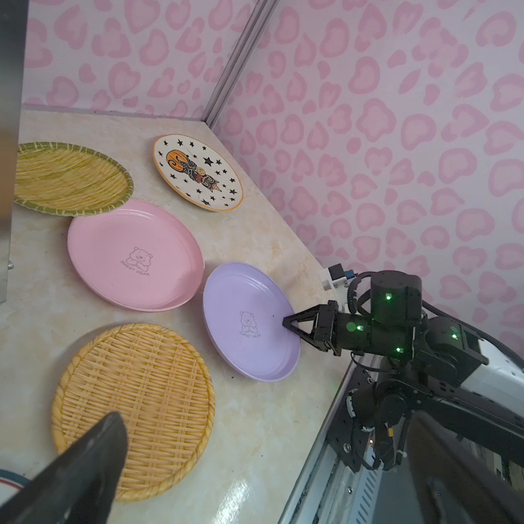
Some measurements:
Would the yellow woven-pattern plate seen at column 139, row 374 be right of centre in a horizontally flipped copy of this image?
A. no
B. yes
B. yes
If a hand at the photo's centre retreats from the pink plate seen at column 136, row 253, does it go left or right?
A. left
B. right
B. right
